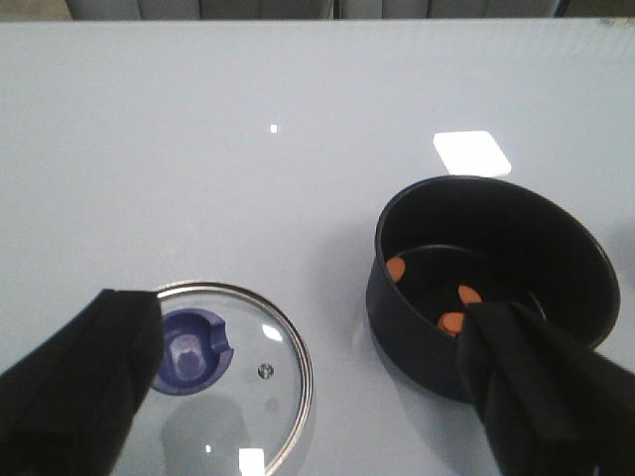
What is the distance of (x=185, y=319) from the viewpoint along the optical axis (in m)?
0.331

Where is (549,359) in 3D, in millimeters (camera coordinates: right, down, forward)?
(43, 26, 92)

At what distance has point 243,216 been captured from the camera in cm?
47.7

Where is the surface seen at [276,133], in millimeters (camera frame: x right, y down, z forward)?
(-49, -99, 575)

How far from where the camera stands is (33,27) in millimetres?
699

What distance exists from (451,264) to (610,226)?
7.68 inches

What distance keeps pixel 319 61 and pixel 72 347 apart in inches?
25.79

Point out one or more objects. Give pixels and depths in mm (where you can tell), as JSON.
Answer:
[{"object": "pot", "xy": [417, 338], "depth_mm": 328}, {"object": "glass lid", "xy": [267, 338]}]

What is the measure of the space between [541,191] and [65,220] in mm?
487

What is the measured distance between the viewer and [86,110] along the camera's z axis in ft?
1.879

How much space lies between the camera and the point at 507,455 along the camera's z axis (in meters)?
0.088

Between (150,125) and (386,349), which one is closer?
(386,349)

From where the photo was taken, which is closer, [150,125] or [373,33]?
[150,125]

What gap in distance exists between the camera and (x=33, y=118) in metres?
0.555

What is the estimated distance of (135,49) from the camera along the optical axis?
0.679 m

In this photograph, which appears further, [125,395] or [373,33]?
[373,33]

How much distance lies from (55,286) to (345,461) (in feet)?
0.884

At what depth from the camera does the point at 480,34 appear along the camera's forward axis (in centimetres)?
80.3
